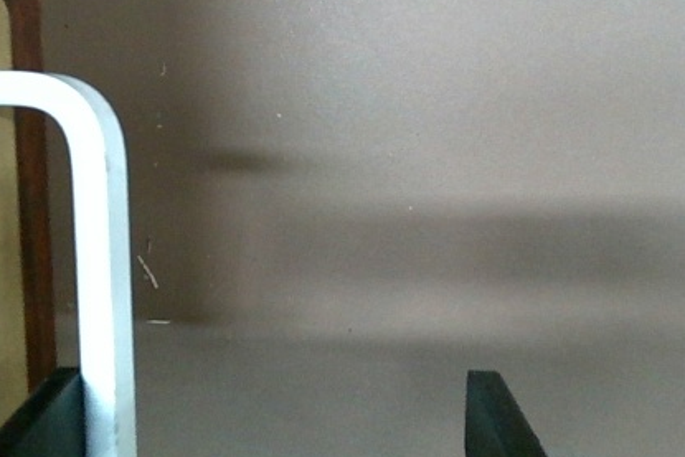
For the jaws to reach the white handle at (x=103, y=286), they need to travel 0.038 meters to the left, 0.033 meters up and 0.020 meters back.
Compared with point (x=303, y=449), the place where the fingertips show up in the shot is higher.
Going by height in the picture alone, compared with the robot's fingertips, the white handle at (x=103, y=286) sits higher.
